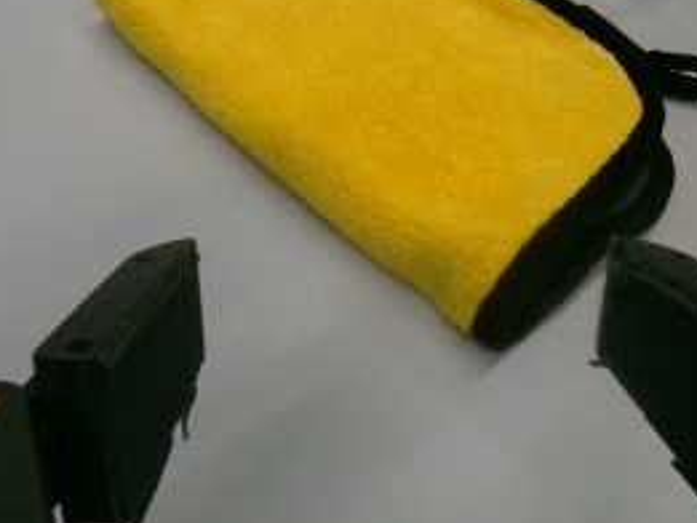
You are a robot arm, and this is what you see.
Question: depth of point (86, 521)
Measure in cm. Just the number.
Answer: 7.1

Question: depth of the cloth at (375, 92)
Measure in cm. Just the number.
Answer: 20.7

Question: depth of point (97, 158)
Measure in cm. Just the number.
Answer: 19.5

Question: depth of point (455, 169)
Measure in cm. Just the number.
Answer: 19.1

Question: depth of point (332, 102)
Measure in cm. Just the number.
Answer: 20.0

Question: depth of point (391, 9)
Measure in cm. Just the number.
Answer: 23.5

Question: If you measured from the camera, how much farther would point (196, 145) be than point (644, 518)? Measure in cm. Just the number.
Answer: 5.2

